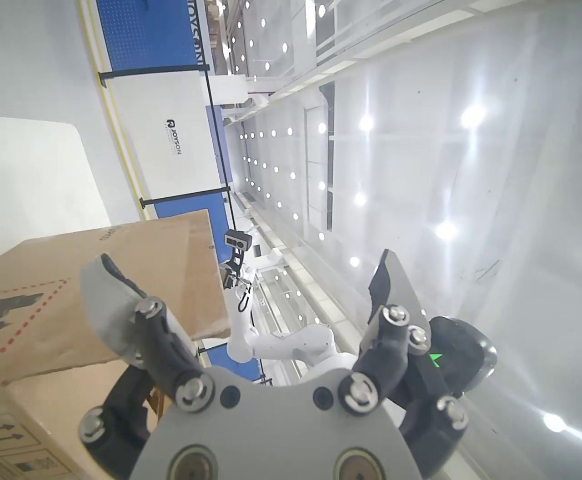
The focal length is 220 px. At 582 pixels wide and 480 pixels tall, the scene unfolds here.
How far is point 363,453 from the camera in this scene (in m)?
0.048

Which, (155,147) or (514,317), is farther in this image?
(514,317)

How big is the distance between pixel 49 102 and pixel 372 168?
4.905m

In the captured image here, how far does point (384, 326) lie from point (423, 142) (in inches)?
188.87

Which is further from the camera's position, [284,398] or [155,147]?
[155,147]

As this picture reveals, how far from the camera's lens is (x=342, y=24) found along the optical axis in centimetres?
394.3

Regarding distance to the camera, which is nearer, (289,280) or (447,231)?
(447,231)

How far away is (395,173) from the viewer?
4249mm

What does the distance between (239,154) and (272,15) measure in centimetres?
375.0

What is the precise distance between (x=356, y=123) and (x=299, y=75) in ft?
5.947

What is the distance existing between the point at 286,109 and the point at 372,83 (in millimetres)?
2706

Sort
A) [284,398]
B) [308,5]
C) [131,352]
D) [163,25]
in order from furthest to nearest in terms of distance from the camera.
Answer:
[308,5]
[163,25]
[131,352]
[284,398]

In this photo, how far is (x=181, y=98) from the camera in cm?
240.7

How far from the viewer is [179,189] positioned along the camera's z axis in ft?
9.154

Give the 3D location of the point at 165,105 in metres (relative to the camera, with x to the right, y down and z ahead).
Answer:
(-1.278, -1.564, 2.382)

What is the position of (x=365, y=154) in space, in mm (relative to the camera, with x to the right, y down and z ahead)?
(1899, -1946, 4688)

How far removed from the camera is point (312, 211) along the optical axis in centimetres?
654.6

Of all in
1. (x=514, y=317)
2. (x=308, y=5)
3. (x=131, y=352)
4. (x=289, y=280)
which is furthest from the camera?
(x=289, y=280)

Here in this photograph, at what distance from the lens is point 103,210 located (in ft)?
1.913

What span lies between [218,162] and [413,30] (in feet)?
12.500

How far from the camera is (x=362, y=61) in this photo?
166.61 inches

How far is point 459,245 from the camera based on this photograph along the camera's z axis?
3573mm

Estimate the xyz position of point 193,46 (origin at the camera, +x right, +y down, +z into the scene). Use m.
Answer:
(-0.929, -2.169, 2.254)
